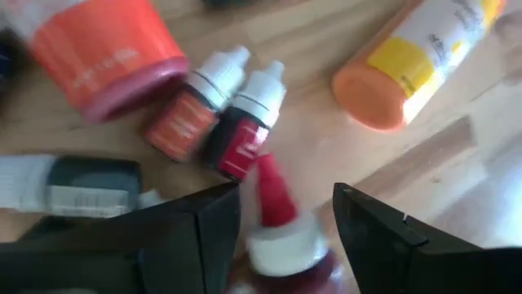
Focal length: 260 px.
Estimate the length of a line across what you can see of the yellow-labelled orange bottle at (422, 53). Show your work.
Real size ~ 3.1 cm
Endpoints: (390, 21), (447, 77)
Size in the image = sqrt((447 - 390)**2 + (77 - 21)**2) = 80 px
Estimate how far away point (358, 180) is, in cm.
12.7
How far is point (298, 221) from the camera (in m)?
0.093
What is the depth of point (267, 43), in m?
0.107
